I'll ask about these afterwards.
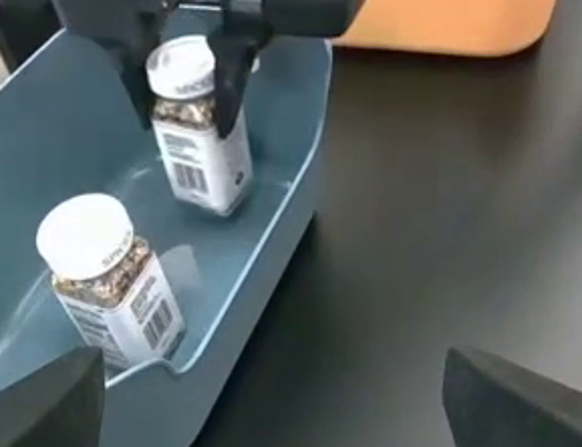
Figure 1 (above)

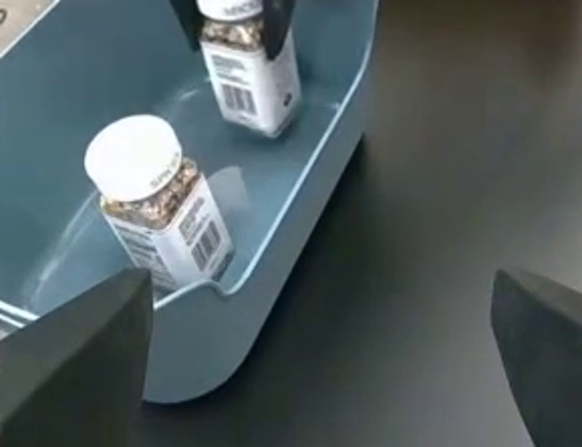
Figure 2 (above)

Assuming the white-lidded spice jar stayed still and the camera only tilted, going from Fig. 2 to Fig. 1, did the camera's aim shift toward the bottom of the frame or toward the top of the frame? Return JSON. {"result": "toward the top of the frame"}
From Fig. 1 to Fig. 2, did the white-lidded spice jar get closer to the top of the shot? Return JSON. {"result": "yes"}
